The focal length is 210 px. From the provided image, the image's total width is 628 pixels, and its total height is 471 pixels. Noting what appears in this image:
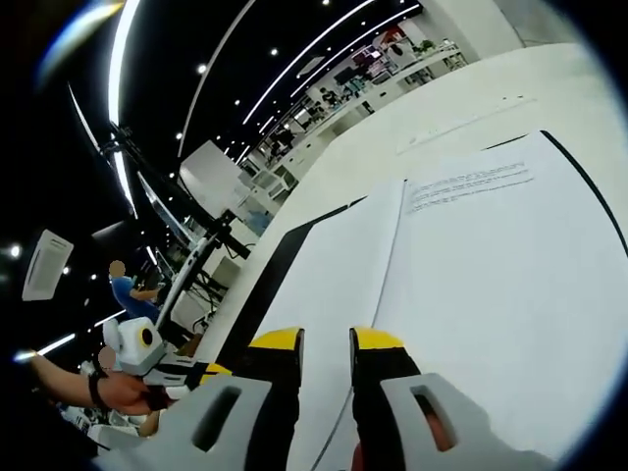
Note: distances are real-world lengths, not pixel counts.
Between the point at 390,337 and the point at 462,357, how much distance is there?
44 millimetres

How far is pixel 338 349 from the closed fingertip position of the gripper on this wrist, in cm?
3.2

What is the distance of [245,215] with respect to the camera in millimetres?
4238

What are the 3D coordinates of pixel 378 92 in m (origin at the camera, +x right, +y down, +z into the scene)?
(0.586, -1.524, 1.689)

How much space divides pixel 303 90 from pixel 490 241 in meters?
6.25

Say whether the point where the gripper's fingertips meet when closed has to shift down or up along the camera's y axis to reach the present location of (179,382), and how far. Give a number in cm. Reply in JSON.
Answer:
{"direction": "down", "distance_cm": 10.6}

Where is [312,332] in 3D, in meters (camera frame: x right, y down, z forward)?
(-0.008, 0.086, 0.181)

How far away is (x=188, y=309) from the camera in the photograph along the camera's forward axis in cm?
136.5

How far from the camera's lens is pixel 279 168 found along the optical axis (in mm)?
3078

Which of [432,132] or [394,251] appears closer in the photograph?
[394,251]

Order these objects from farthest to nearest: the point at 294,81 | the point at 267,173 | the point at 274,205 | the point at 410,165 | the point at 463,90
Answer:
1. the point at 294,81
2. the point at 274,205
3. the point at 267,173
4. the point at 463,90
5. the point at 410,165

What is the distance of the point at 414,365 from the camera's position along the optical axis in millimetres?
74

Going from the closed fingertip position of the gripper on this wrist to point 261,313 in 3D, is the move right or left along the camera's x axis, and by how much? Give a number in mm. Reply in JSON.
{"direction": "left", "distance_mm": 94}

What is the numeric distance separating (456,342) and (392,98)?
89.55 inches

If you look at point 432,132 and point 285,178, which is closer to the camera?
point 432,132

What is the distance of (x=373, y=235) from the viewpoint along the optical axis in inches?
8.44

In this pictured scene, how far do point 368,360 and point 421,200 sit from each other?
0.16 m

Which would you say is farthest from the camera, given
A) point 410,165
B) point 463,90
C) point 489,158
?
point 463,90

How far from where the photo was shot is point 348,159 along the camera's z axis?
20.53 inches

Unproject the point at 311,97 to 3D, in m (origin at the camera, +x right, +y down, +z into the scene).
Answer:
(-0.274, -3.968, 4.786)

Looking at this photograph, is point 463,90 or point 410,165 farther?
point 463,90

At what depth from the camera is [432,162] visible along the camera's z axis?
0.767 ft

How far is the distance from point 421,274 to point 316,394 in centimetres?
11.9

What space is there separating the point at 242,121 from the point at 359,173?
5667mm

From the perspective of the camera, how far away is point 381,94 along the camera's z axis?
1.69m

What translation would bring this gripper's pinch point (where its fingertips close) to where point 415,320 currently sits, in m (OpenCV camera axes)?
(0.056, -0.011, -0.009)

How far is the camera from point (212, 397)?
0.141 ft
